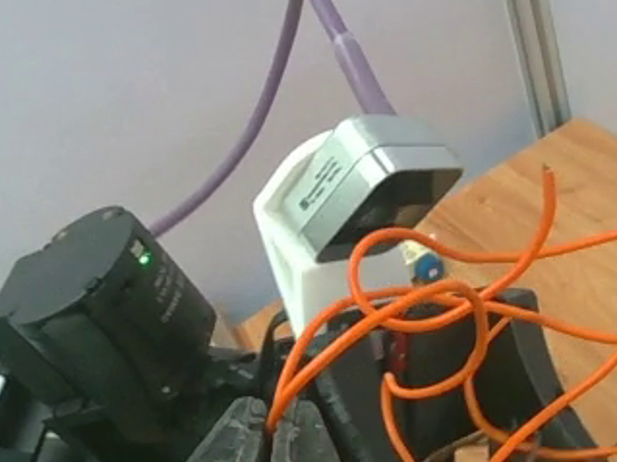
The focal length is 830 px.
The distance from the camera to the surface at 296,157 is 10.6 in.
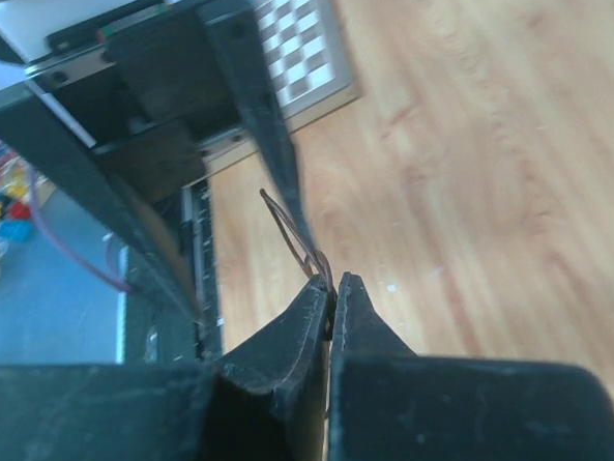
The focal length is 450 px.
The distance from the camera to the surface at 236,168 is 25.1 in.
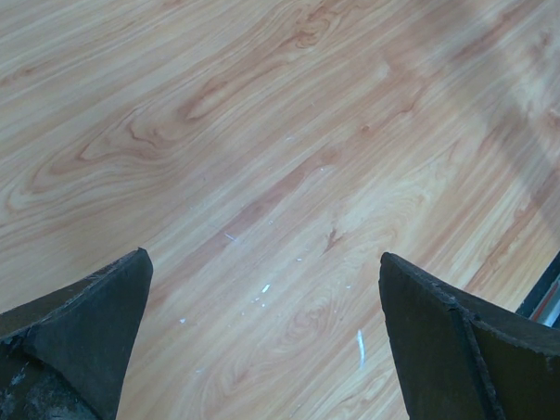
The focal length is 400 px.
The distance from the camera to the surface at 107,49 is 11.5 in.
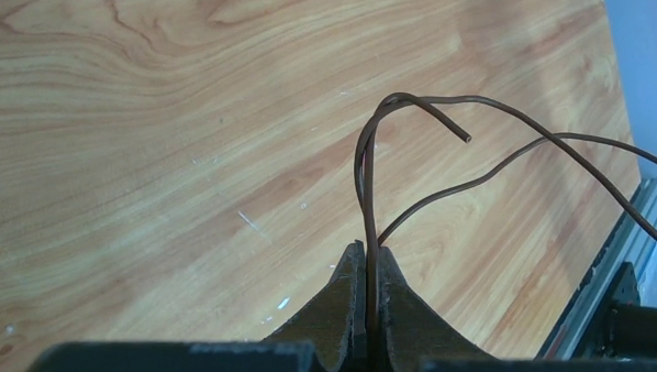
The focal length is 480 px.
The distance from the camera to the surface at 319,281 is 10.7 in.
